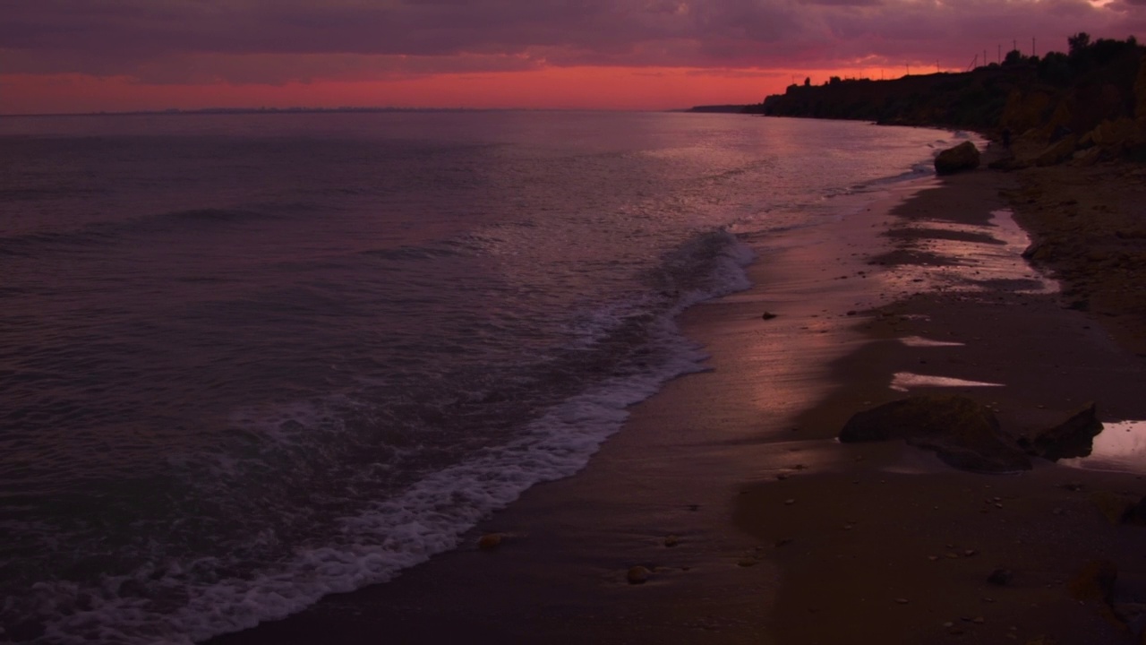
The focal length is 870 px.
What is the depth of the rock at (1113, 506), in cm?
524.2
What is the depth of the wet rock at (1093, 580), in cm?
433.2
